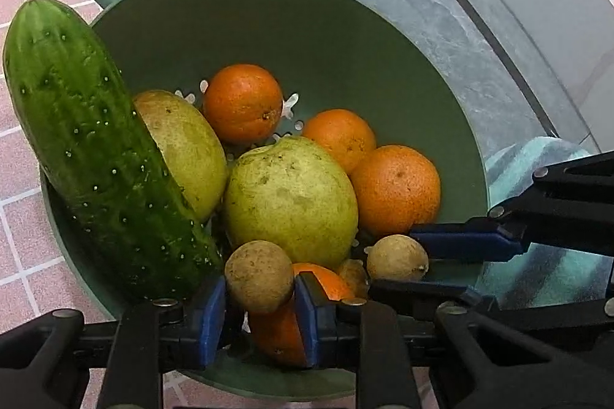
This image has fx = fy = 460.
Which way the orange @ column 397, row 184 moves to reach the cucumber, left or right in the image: left.
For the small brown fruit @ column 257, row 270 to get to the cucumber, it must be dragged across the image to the left.
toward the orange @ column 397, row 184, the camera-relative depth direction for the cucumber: farther
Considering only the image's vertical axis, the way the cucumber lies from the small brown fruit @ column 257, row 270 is up.
